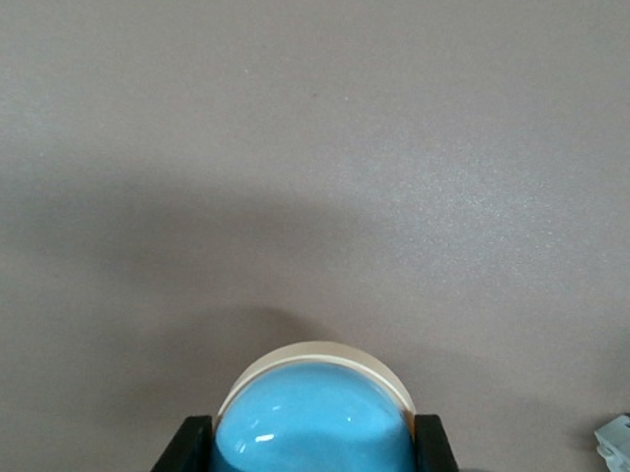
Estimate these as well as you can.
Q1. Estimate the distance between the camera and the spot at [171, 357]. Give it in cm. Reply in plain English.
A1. 22.0 centimetres or so.

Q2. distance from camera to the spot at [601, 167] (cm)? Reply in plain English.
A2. The spot at [601, 167] sits about 21.2 centimetres away.

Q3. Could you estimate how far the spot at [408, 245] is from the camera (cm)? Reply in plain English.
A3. About 21.6 centimetres from the camera.

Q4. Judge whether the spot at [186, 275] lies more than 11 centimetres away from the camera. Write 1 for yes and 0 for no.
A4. 1

